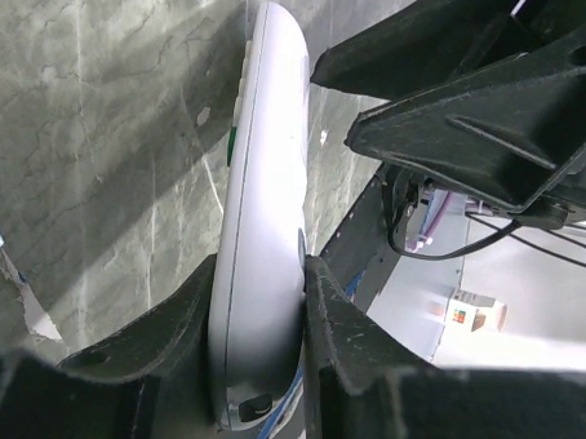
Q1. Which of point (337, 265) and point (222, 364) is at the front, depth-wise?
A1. Point (222, 364)

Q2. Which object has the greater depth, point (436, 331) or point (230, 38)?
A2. Point (436, 331)

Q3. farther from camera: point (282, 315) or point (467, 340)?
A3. Point (467, 340)

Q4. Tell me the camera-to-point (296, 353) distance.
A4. 10.6 cm

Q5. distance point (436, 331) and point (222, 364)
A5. 82.3 cm

